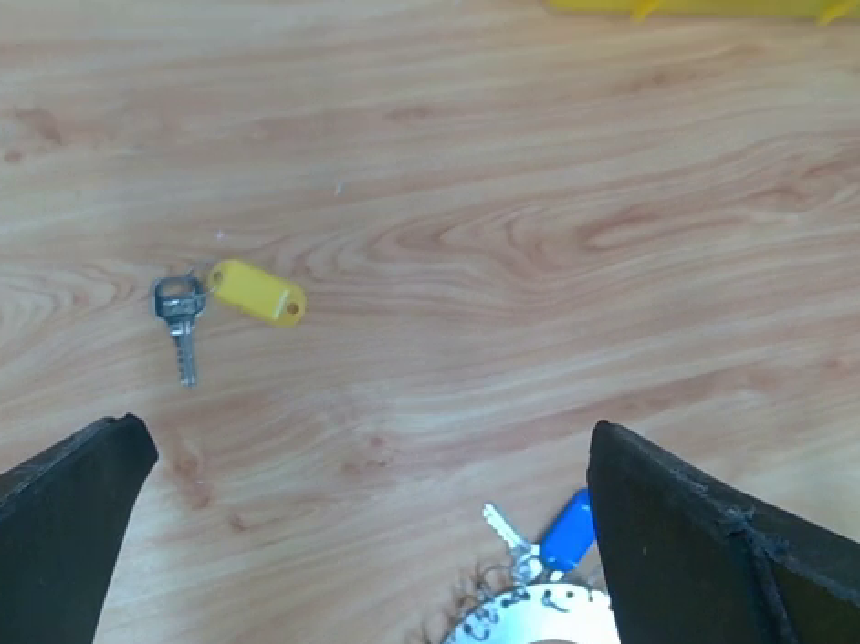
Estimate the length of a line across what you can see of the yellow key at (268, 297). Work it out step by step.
Physical size ~ 4.9 cm
Edge pixels: (210, 272), (303, 312)
Apparent size = sqrt((303 - 210)**2 + (312 - 272)**2) = 101 px
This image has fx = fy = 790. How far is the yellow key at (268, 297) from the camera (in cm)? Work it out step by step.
Depth = focal length * physical size / apparent size = 790 * 4.9 / 101 = 38.3 cm
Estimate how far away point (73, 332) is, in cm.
36.8
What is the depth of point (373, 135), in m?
0.41
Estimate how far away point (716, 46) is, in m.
0.46
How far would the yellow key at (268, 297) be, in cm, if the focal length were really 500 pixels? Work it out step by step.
Depth = focal length * physical size / apparent size = 500 * 4.9 / 101 = 24.3 cm
